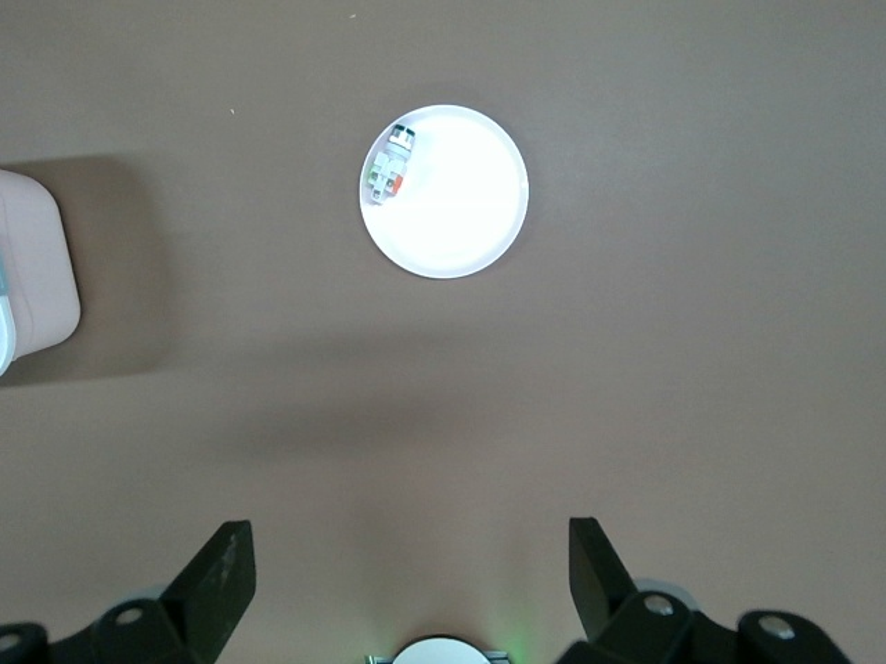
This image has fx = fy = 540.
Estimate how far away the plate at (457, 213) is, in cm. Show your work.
True size ≈ 18.7 cm
Edges: (443, 105), (443, 278)
Size in the image = 278 - 105 = 173 px
Depth = focal length * true size / size in the image = 540 * 18.7 / 173 = 58.4 cm
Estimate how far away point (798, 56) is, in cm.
55.9
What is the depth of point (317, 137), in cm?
59.5
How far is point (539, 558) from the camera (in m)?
0.672
